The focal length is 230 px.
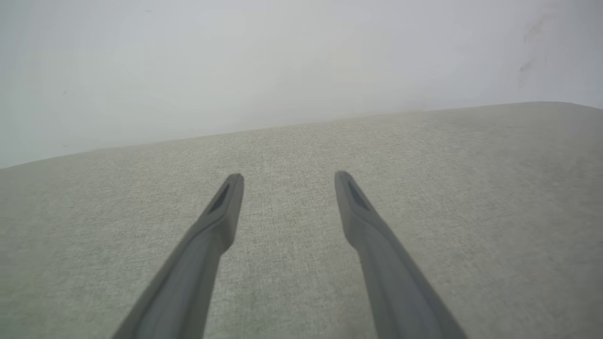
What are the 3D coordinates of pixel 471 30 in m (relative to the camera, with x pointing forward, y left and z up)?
(0.499, -0.379, 0.295)

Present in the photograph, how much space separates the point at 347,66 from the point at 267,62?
0.17 metres

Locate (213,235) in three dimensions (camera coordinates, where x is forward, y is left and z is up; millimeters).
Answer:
(74, 29, -24)

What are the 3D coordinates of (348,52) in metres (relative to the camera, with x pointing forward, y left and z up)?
(0.481, -0.098, 0.229)

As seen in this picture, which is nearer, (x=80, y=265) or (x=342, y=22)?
(x=80, y=265)

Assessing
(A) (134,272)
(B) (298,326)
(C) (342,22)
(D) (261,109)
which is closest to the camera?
(B) (298,326)

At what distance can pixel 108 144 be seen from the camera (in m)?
0.50

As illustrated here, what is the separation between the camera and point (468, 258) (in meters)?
0.15

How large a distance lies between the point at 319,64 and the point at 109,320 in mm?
488

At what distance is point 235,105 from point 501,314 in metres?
0.50

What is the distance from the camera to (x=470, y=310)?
0.401 ft

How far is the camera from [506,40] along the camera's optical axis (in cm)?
52.4

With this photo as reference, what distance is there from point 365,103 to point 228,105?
0.31 meters

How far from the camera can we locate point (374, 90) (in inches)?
21.06

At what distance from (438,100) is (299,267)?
59.7cm

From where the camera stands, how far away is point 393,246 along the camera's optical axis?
68 mm

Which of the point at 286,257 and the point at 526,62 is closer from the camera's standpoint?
the point at 286,257

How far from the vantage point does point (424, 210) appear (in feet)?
0.61

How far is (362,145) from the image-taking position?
281mm

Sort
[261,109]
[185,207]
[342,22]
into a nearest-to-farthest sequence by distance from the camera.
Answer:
[185,207] → [342,22] → [261,109]

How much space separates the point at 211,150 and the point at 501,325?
30.1 centimetres

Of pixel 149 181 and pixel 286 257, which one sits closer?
pixel 286 257

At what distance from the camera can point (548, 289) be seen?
128 mm
